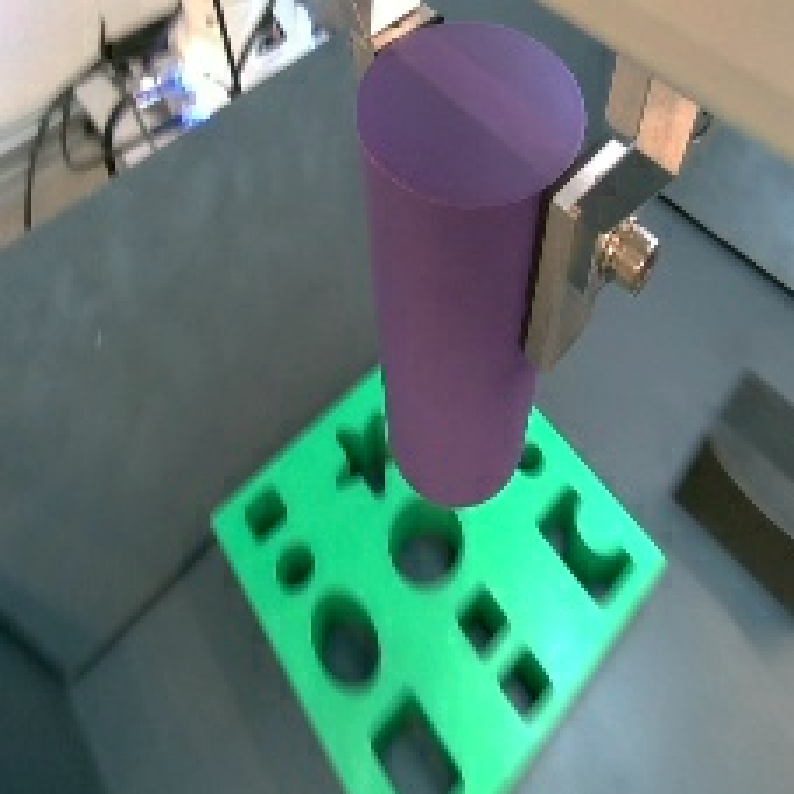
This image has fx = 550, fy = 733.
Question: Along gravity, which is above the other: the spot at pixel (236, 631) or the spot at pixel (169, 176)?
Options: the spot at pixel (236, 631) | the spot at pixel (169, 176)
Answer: the spot at pixel (169, 176)

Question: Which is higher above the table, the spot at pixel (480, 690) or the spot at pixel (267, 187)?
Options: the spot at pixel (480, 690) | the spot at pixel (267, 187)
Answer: the spot at pixel (267, 187)

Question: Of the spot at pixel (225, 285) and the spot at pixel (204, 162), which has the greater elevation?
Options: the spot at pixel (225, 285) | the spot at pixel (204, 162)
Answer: the spot at pixel (204, 162)

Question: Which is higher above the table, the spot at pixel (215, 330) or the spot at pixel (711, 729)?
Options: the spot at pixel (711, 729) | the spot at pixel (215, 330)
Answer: the spot at pixel (215, 330)

